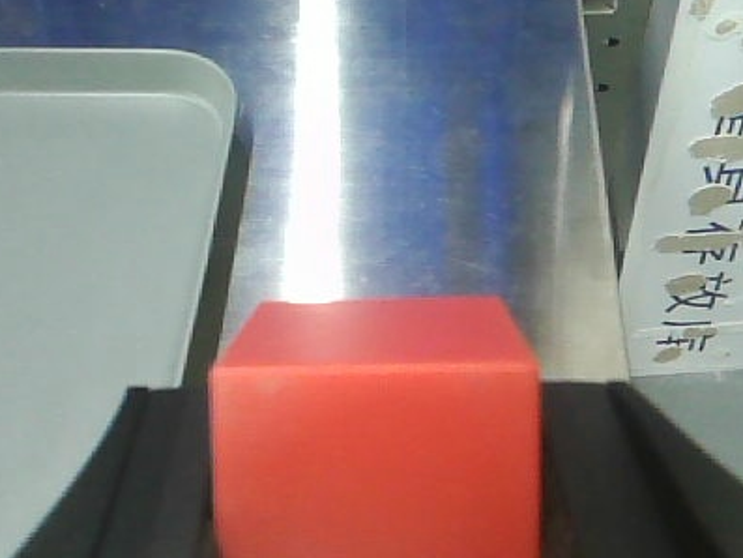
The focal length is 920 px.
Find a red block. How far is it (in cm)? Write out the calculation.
Position in the image: (377, 500)
Edges: (214, 486), (541, 486)
Apparent size = 541 - 214 = 327 px
True size ~ 3.3 cm
Distance from the camera = focal length * true size / apparent size = 920 * 3.3 / 327 = 9.3 cm
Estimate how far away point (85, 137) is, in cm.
36.2
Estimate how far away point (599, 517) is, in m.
0.09
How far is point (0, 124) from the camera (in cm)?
36.8
